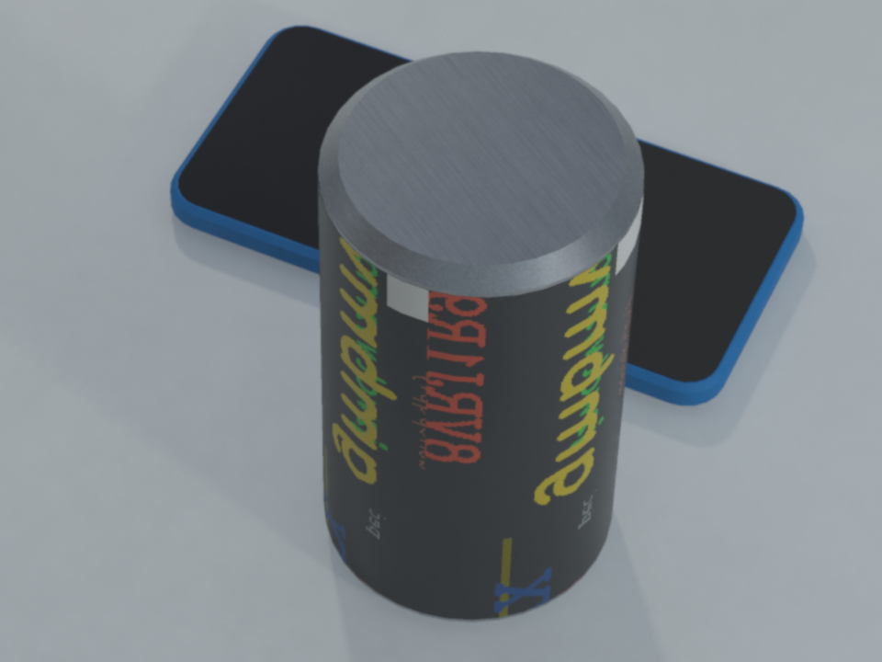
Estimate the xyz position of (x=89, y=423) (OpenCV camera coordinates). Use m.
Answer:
(-0.082, 0.022, 0.772)

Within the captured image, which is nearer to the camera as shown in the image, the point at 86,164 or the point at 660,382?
the point at 660,382

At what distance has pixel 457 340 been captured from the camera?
657 millimetres

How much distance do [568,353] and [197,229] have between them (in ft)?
0.55

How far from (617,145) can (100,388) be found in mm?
170

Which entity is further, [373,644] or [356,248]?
[373,644]

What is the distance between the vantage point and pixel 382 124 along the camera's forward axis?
668 mm

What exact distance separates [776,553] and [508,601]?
66 mm

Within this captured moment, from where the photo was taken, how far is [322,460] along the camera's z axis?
76.6 cm

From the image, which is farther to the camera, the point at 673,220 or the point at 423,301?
the point at 673,220

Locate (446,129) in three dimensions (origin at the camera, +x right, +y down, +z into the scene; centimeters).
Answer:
(0.1, -4.1, 66.7)

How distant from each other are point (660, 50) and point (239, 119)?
11.3 centimetres

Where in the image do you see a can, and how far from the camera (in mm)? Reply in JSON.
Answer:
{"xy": [475, 329], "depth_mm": 654}

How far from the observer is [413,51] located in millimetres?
850

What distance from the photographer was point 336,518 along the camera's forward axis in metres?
0.73

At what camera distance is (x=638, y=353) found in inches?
30.61

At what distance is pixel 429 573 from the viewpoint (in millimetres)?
721

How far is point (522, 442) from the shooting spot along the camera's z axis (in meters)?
0.69
